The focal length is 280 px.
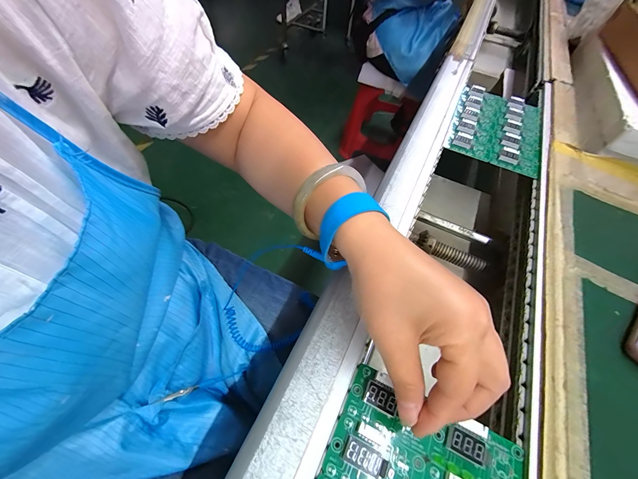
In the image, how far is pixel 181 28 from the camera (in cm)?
18.7

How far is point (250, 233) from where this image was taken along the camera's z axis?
132.1 cm

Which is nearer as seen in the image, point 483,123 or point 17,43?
point 17,43

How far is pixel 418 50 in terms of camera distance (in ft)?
3.527

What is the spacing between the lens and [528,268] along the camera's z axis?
0.928ft

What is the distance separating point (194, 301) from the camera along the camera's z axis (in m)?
0.338

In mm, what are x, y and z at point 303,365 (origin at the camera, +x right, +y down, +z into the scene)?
(-12, 93, 203)

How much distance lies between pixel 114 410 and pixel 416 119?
19.81 inches

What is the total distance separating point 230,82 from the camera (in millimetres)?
242

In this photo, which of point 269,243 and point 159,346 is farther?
point 269,243

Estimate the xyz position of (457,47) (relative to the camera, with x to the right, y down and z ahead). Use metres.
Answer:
(0.288, -0.402, 0.576)

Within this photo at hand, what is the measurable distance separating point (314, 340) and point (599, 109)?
57.8 centimetres

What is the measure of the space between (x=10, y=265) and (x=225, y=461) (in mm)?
302

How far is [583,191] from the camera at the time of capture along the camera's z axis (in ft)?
1.090

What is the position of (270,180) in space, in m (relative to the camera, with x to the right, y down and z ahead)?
(-0.047, -0.058, 0.270)

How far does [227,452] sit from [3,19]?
411 millimetres

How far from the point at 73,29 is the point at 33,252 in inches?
4.93

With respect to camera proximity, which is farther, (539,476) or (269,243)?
(269,243)

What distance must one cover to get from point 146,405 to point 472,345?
1.041ft

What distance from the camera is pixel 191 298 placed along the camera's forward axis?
336 mm

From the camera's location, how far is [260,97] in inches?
11.09

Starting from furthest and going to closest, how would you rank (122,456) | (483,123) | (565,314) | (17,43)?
(483,123)
(122,456)
(565,314)
(17,43)

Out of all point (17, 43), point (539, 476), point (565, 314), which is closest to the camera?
point (17, 43)
